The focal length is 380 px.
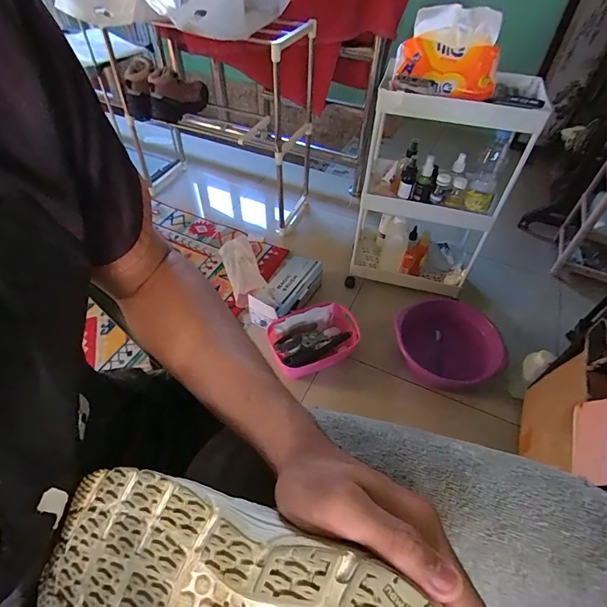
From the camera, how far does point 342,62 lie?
4.598ft

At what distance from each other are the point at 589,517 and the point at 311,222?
1.459 meters

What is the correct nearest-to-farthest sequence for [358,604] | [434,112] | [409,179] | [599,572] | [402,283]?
[358,604], [599,572], [434,112], [409,179], [402,283]

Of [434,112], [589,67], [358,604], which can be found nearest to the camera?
[358,604]

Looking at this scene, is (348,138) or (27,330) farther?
(348,138)

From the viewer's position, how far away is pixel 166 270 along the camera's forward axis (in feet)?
1.139

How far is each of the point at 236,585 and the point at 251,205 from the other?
2.839m

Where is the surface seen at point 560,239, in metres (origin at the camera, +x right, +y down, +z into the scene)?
(0.938, -0.233, 1.385)

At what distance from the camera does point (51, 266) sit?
0.188 metres

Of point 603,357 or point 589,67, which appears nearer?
point 603,357

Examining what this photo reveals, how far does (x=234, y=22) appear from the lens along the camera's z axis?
1.022 metres

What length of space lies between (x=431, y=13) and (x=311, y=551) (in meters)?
1.062

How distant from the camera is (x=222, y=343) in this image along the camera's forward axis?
1.016ft

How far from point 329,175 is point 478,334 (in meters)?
1.009

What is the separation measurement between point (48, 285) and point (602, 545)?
15.61 inches

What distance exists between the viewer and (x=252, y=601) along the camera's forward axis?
191 millimetres

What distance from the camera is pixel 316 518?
0.196 metres

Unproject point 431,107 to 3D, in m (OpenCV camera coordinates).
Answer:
(0.279, -0.430, 0.829)

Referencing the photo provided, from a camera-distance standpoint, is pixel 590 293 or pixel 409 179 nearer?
pixel 409 179

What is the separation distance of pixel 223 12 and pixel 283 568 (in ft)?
4.044

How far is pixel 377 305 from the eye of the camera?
123.2 cm

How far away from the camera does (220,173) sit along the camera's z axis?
6.427 ft

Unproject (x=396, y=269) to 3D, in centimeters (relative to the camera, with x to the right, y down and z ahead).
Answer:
(30.0, -11.1, 121.5)
